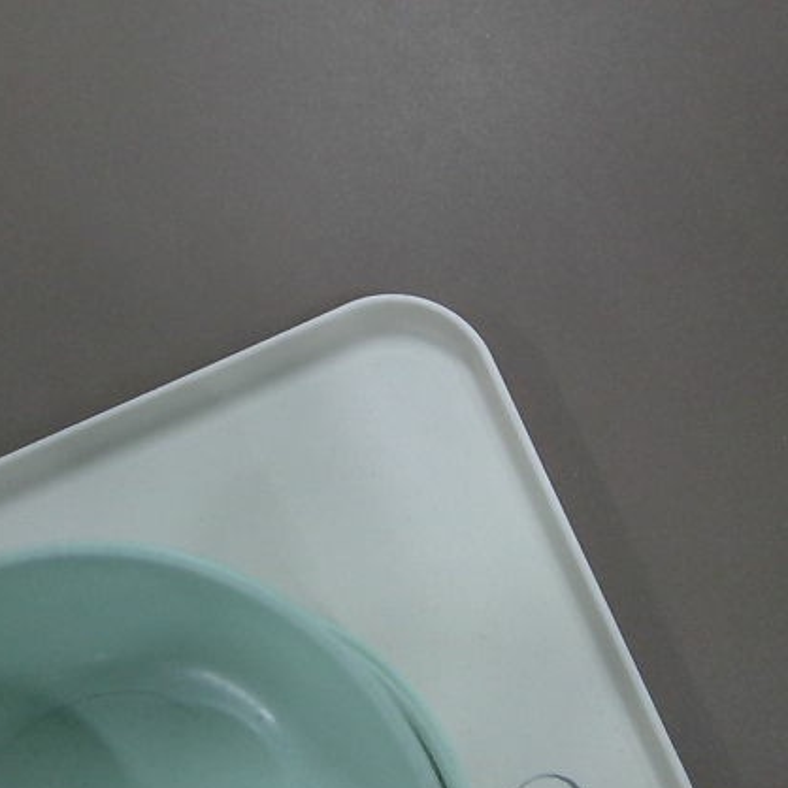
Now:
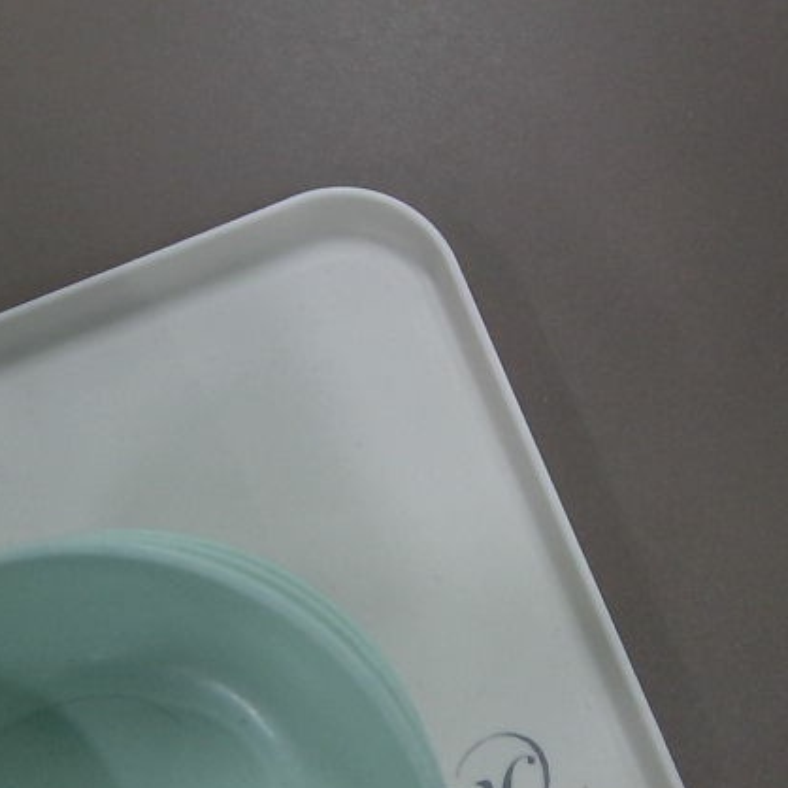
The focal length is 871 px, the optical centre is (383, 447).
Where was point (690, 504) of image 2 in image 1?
[709, 566]
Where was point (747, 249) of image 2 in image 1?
[755, 333]
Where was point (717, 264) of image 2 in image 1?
[728, 347]
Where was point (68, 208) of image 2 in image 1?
[149, 316]
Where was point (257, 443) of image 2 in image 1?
[320, 521]
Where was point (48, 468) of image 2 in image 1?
[140, 547]
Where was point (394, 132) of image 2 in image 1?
[433, 238]
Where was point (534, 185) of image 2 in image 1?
[559, 281]
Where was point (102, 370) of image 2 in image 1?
[184, 459]
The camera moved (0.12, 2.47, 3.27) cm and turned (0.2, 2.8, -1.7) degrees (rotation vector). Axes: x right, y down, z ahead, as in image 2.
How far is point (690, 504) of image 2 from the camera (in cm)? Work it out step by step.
In image 1: (709, 566)
Lens distortion: small
Without the rotation = (709, 566) rotated by (-0.2, -2.8, 1.7) degrees = (658, 576)
Shift in y = 576 - 504 = 72 px
Pixels from centre = 576 - 447 = 129 px
Depth = (focal length * move down - pixels from centre * move ahead) / shift = (871 * 2.47 - 129 * 3.27) / 72 = (2151.37 - 421.83) / 72 = 1729.54 / 72 = 24.0 cm
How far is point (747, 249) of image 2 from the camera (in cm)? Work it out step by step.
In image 1: (755, 333)
Lens distortion: small
Without the rotation = (755, 333) rotated by (-0.2, -2.8, 1.7) degrees = (709, 349)
Shift in y = 349 - 249 = 100 px
Pixels from centre = 349 - 447 = -98 px
Depth = (focal length * move down - pixels from centre * move ahead) / shift = (871 * 2.47 - (-98) * 3.27) / 100 = (2151.37 - (-320.46)) / 100 = 2471.83 / 100 = 24.7 cm
